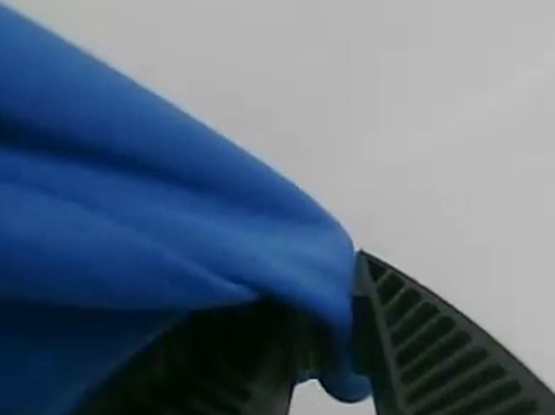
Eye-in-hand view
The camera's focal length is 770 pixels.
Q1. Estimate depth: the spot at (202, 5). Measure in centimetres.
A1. Somewhere near 56.3cm.

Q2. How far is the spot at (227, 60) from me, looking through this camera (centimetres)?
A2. Approximately 57.0cm.

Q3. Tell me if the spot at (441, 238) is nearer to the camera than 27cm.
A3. No

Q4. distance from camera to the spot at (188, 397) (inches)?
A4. Estimated at 4.0in.

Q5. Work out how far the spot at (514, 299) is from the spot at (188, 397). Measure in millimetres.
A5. Estimated: 452mm.

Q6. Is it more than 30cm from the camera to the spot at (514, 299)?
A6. Yes

